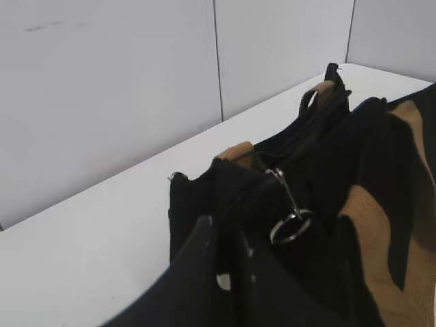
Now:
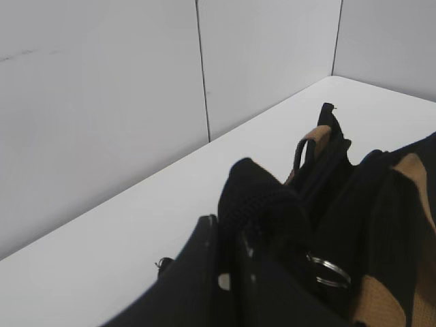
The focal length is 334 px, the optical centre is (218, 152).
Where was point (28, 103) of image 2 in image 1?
[57, 70]
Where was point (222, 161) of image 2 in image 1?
[234, 138]
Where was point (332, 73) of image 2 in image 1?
[346, 61]
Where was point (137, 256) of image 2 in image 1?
[152, 216]
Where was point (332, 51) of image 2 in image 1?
[345, 39]
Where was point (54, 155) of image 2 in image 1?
[78, 122]
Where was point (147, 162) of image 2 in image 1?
[163, 137]
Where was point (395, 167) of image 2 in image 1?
[391, 112]
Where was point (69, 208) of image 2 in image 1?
[90, 174]
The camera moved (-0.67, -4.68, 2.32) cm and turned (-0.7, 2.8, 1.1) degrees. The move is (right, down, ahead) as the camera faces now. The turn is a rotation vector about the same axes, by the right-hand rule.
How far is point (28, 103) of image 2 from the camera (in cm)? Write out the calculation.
In image 1: (57, 70)
Lens distortion: small
With the camera's turn undone = (57, 70) rotated by (0.7, -2.8, -1.1) degrees = (34, 67)
Disparity in y = 67 - 103 = -36 px
Pixels from centre = 67 - 152 = -85 px
Depth = (focal length × move down - pixels from centre × move ahead) / disparity = (334 × (-4.68) - (-85) × 2.32) / (-36) = (-1563.12 - (-197.2)) / (-36) = -1365.92 / (-36) = 37.9 cm
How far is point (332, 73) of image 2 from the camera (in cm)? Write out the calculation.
In image 1: (346, 61)
Lens distortion: small
With the camera's turn undone = (346, 61) rotated by (0.7, -2.8, -1.1) degrees = (326, 56)
Disparity in y = 56 - 73 = -17 px
Pixels from centre = 56 - 152 = -96 px
Depth = (focal length × move down - pixels from centre × move ahead) / disparity = (334 × (-4.68) - (-96) × 2.32) / (-17) = (-1563.12 - (-222.72)) / (-17) = -1340.4 / (-17) = 78.8 cm
